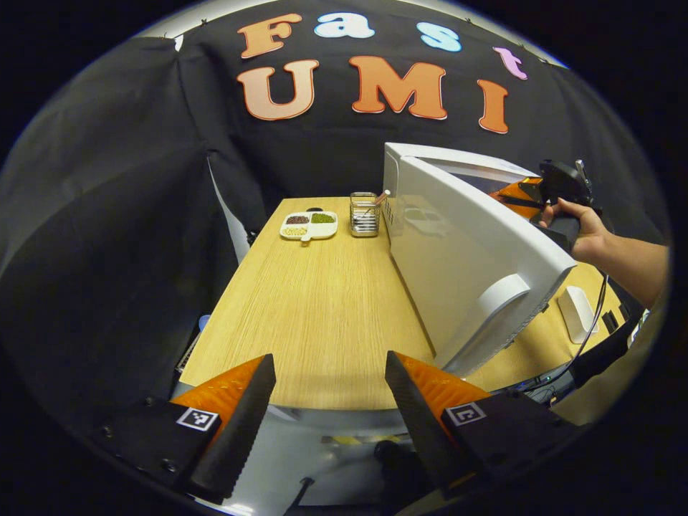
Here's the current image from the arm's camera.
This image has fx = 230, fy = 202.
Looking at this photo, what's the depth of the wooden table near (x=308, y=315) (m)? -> 0.366 m
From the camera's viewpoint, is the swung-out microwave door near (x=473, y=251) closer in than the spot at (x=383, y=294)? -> yep
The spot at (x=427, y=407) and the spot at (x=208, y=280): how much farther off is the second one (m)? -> 0.815 m
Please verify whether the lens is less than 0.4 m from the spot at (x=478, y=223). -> yep
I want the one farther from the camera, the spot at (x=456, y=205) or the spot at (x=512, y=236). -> the spot at (x=456, y=205)
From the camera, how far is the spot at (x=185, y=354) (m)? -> 0.715 m
